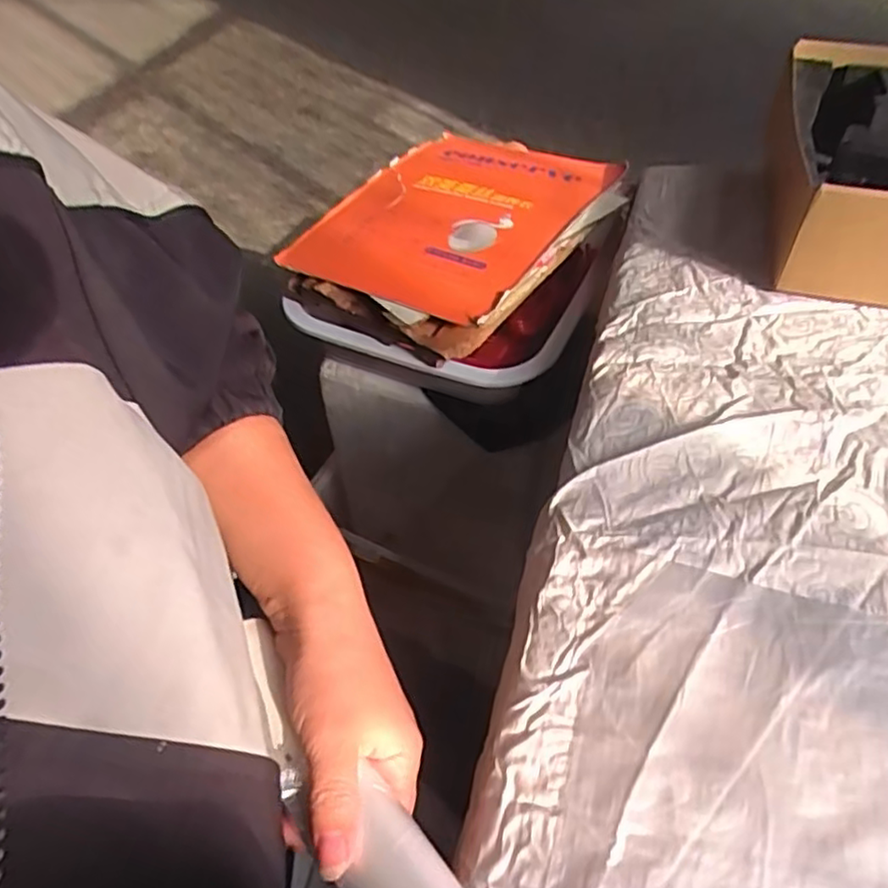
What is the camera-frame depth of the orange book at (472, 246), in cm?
68.6
